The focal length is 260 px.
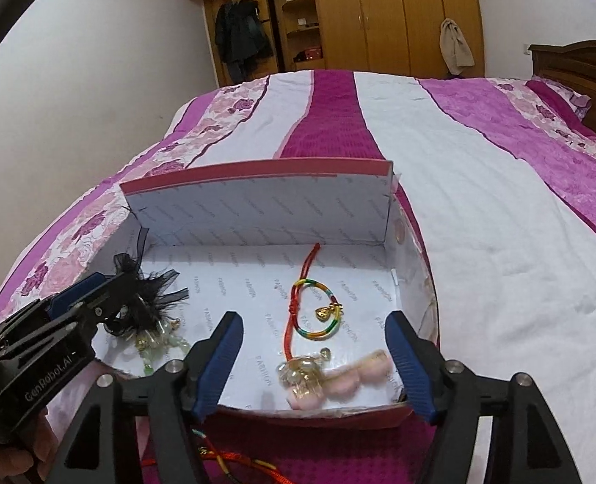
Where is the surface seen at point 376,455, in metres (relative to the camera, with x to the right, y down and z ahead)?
(0.039, 0.110, 0.096)

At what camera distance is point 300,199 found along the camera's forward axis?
0.210 meters

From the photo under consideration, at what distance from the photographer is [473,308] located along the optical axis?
0.150 meters

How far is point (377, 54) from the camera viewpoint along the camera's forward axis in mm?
1820

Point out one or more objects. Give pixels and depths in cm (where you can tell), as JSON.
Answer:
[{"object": "gold charm", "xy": [320, 312], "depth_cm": 17.5}, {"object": "black feathered hair ornament", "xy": [150, 294], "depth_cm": 19.4}, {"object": "red cord", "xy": [235, 456]}, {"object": "bed", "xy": [461, 167], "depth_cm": 32.2}, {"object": "wardrobe", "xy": [397, 10]}, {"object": "open box", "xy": [261, 192], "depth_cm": 21.2}]

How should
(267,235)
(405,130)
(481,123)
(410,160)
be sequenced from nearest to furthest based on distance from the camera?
1. (267,235)
2. (410,160)
3. (405,130)
4. (481,123)

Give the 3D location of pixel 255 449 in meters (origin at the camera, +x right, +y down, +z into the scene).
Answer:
(-0.025, 0.112, 0.107)

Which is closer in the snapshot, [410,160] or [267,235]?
[267,235]

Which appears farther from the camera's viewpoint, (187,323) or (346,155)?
(346,155)

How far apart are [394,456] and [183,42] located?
10.191ft

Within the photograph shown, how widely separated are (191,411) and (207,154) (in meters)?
0.568

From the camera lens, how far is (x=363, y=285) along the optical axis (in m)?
0.192

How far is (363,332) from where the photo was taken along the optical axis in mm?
160

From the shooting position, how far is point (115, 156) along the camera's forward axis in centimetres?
147.3

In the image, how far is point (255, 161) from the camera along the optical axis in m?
0.194

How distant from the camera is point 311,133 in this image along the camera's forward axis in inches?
21.34

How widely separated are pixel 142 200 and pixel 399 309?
0.850ft

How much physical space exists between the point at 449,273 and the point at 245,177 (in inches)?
7.13
